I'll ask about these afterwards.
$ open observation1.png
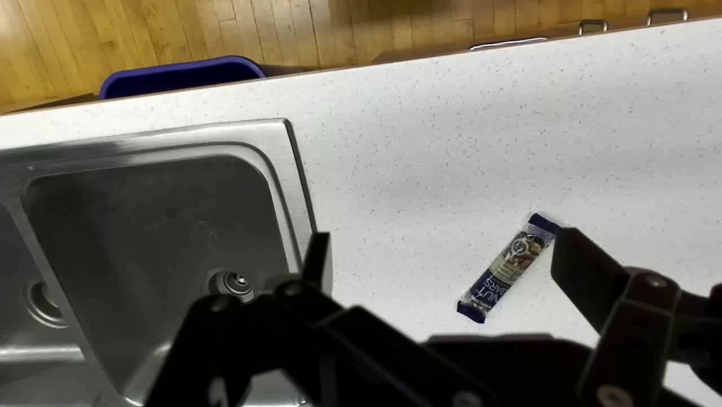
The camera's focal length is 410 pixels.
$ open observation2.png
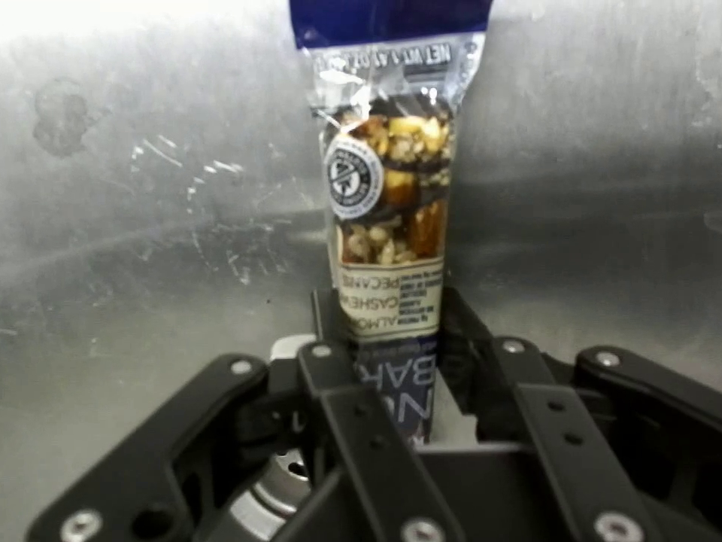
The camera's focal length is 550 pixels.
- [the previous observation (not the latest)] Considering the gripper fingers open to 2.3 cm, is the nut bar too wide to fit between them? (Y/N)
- Y
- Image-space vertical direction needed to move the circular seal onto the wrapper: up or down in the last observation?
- up
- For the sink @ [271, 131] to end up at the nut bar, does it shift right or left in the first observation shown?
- right
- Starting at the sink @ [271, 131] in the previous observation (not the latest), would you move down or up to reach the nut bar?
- down
